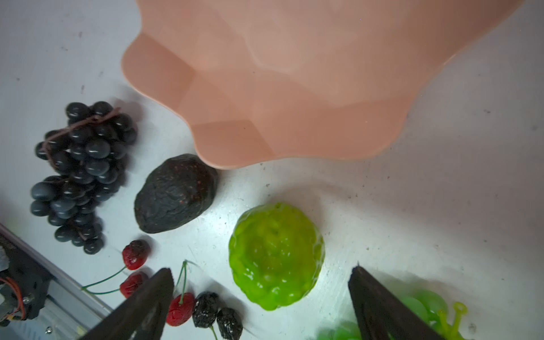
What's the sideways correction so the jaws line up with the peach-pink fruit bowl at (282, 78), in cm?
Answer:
2.1 centimetres to the right
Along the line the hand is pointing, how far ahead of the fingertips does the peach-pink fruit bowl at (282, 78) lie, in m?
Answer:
about 0.128 metres
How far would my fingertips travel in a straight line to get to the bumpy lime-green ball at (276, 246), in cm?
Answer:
about 3.3 centimetres
